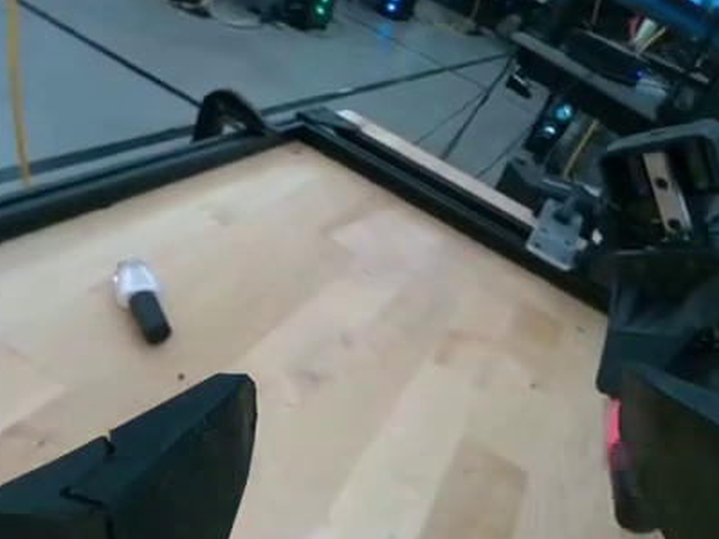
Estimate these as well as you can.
closer to viewer the point at x=146, y=471 vs the point at x=370, y=49 = The point at x=146, y=471
range to the point at x=429, y=80 = 473 centimetres
camera depth of the point at x=714, y=33 = 110 centimetres
more distant of the point at x=155, y=444 / the point at x=557, y=530 = The point at x=557, y=530
camera-to-point at x=271, y=20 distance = 465 centimetres
Euclidean distance the point at x=155, y=444 to the point at x=714, y=33 = 133 centimetres
real distance the point at x=146, y=471 to the point at x=271, y=20 = 504 centimetres
